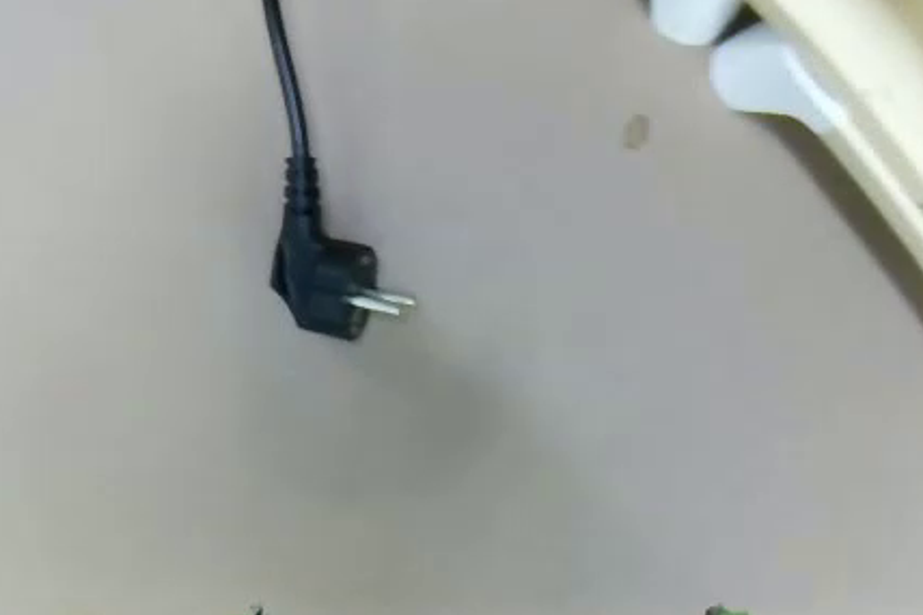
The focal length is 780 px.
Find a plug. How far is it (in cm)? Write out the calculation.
Location: (328, 290)
Opposite edges: (272, 288), (341, 239)
Apparent span = √((341 - 272)² + (288 - 239)²) = 85 px
Physical span ≈ 3.2 cm
Depth = focal length × physical span / apparent span = 780 × 3.2 / 85 = 29.4 cm
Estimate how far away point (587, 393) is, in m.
0.315
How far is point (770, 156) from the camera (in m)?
0.310
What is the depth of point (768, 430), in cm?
32.3
